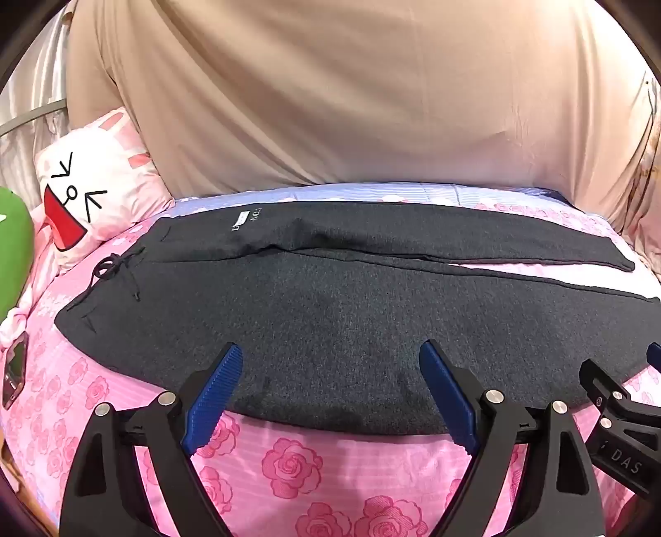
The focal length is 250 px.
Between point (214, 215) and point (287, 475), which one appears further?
point (214, 215)

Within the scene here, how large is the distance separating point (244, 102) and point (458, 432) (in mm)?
518

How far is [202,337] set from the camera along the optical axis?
182 mm

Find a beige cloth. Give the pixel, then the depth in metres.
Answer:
[330,91], 0.330 metres

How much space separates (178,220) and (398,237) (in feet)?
1.24

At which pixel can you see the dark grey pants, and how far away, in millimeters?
[330,313], 198 millimeters

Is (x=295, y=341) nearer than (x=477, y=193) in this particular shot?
Yes

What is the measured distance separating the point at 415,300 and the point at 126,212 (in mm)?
638

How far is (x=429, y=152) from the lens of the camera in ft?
1.29

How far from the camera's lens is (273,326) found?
191 mm

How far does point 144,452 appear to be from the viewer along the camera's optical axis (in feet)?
0.35

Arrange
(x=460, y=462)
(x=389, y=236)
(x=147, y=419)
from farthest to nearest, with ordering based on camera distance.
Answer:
(x=389, y=236)
(x=460, y=462)
(x=147, y=419)

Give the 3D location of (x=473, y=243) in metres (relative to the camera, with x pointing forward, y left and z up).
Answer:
(0.251, -0.160, 0.037)

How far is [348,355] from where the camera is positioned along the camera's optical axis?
16.5 cm

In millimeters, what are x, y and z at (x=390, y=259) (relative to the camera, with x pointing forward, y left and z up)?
(248, -60, 18)

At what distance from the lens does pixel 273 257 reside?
264 millimetres

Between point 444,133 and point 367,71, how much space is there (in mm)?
164

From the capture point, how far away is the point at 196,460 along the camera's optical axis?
0.11 metres

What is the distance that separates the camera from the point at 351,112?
1.163 feet

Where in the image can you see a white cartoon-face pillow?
(95, 186)
